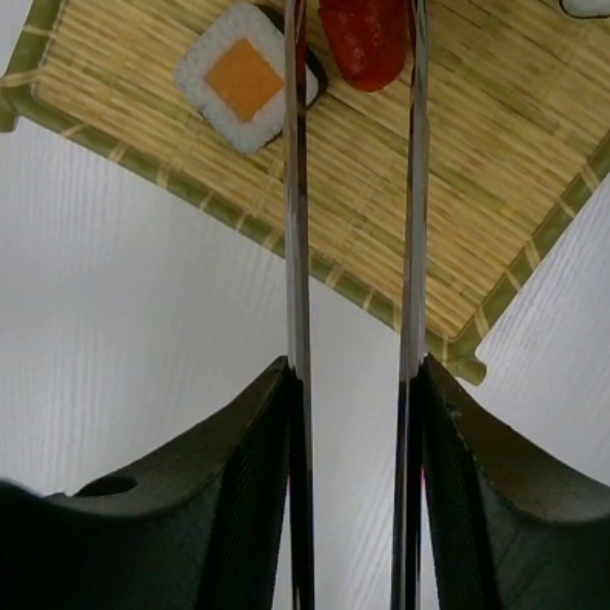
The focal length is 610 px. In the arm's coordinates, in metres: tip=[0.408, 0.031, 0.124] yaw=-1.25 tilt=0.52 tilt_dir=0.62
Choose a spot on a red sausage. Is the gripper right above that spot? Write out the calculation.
Red sausage: at (365, 0)
Spot straight below the gripper: (397, 242)
Offset right in the picture ≈ -0.009 m
Offset up in the picture ≈ 0.085 m
Picture right, in the arm's axes = (cos(yaw), sin(yaw)) = (cos(-1.25), sin(-1.25)) = (0.315, -0.949)
Picture up, in the arm's axes = (-sin(yaw), cos(yaw)) = (0.949, 0.315)
Move = offset right · picture right + offset up · picture up = -0.009 · (0.315, -0.949) + 0.085 · (0.949, 0.315) = (0.078, 0.035) m
New position = tip + move = (0.408, 0.031) + (0.078, 0.035) = (0.486, 0.066) m
Length of the move = √(0.078² + 0.035²) = 0.085 m
Lined up (within 0.02 m)? 0.085 ≥ 0.02, so no
